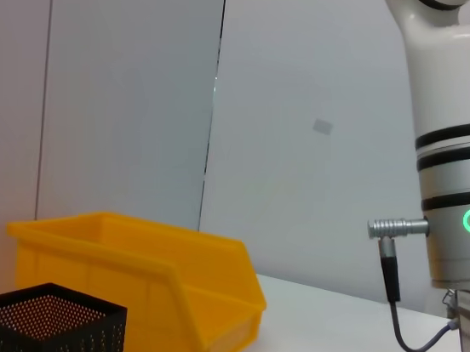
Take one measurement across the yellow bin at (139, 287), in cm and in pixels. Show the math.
True span ≈ 24.1 cm
Edge pixels: (16, 276), (258, 330)
Span in the image = √((258 − 16)² + (330 − 276)²) = 248 px
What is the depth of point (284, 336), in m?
0.627
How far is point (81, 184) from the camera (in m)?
0.629
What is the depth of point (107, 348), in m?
0.326
